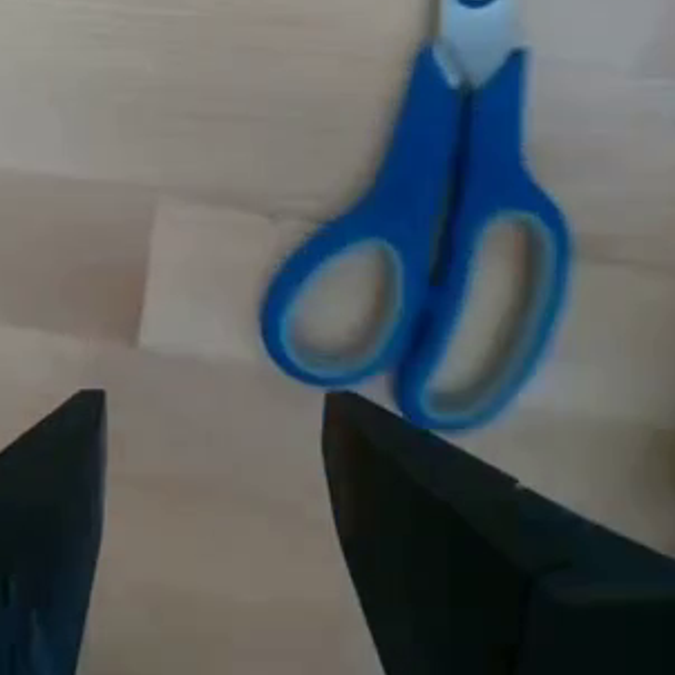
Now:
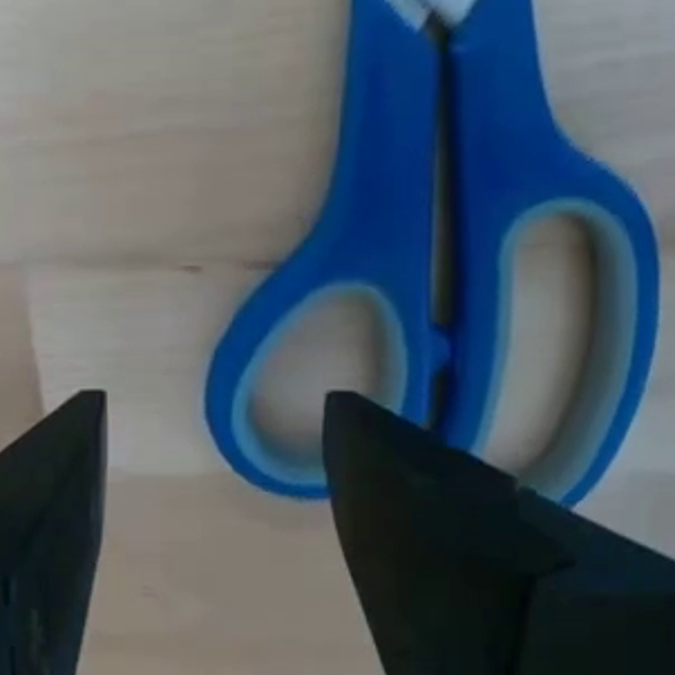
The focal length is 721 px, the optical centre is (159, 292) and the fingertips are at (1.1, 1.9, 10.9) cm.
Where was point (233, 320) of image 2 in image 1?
[294, 255]
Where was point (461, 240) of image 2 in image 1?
[453, 226]
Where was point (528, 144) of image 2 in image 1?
[506, 173]
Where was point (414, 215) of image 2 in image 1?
[427, 205]
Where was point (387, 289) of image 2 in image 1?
[400, 250]
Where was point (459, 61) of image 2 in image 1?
[474, 113]
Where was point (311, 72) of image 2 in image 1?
[379, 100]
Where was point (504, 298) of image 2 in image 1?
[471, 269]
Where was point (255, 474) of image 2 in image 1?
[291, 365]
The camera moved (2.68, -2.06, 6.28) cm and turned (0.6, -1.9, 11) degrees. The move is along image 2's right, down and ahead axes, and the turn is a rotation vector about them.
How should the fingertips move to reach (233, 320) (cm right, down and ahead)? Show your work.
In image 1: (294, 255)
Lens distortion: small
Without the rotation = (294, 255) rotated by (-0.6, 1.9, -11) degrees = (310, 235)
Shift in y = 235 - 320 = -85 px
Pixels from centre = 235 - 292 = -57 px
Depth = (focal length × move down - pixels from centre × move ahead) / shift = (721 × (-2.06) - (-57) × 6.28) / (-85) = (-1485.26 - (-357.96)) / (-85) = -1127.3 / (-85) = 13.3 cm
Right of the camera = (x - centre x) × depth / focal length = (233 - 159) × 13.3 / 721 = 1.4 cm
Down from the camera = (y - centre y) × depth / focal length = (320 - 292) × 13.3 / 721 = 0.5 cm
From the fingertips = (right, down, depth) - fingertips = (1.4, 0.5, 13.3) - (1.1, 1.9, 10.9) = (0.3, -1.4, 2.4) cm
If I closed now, would that point be between the fingertips? no
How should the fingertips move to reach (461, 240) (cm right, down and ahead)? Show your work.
In image 1: (453, 226)
Lens distortion: small
Without the rotation = (453, 226) rotated by (-0.6, 1.9, -11) degrees = (463, 175)
Shift in y = 175 - 240 = -65 px
Pixels from centre = 175 - 292 = -117 px
Depth = (focal length × move down - pixels from centre × move ahead) / shift = (721 × (-2.06) - (-117) × 6.28) / (-65) = (-1485.26 - (-734.76)) / (-65) = -750.5 / (-65) = 11.5 cm
Right of the camera = (x - centre x) × depth / focal length = (461 - 159) × 11.5 / 721 = 4.8 cm
Down from the camera = (y - centre y) × depth / focal length = (240 - 292) × 11.5 / 721 = -0.8 cm
From the fingertips = (right, down, depth) - fingertips = (4.8, -0.8, 11.5) - (1.1, 1.9, 10.9) = (3.7, -2.7, 0.6) cm
If I closed now, would that point be between the fingertips? no
